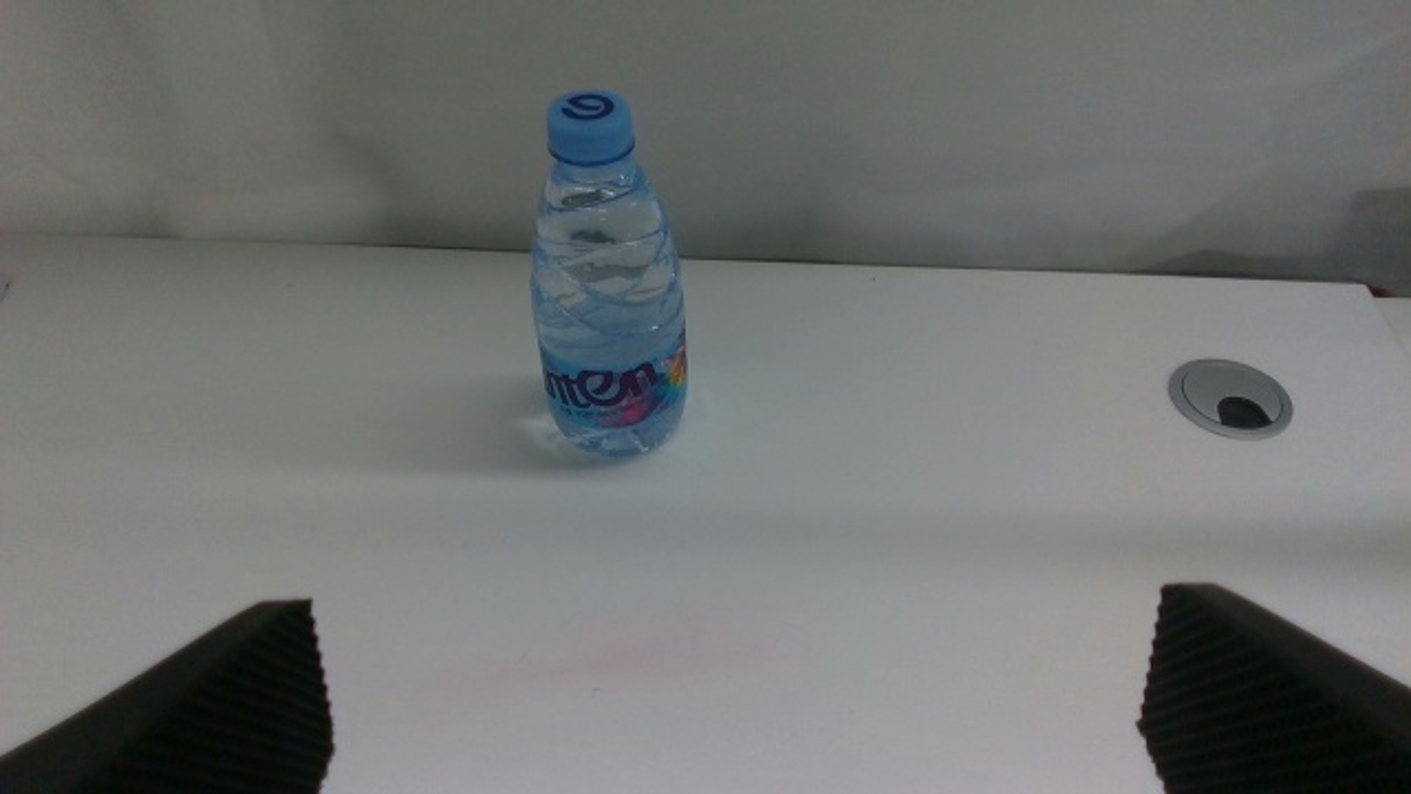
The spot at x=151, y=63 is 109 millimeters above the tabletop.
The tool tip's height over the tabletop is 232 millimeters.
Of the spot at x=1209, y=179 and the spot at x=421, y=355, the spot at x=421, y=355 is lower.
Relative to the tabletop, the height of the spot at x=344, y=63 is 108 millimeters.
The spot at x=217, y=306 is 0 millimeters above the tabletop.
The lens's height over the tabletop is 337 millimeters.
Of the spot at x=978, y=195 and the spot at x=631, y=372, the spot at x=978, y=195 is lower.
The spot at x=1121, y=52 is 111 millimeters above the tabletop.
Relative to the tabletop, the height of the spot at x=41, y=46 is 119 millimeters.
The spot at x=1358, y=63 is 105 millimeters above the tabletop.
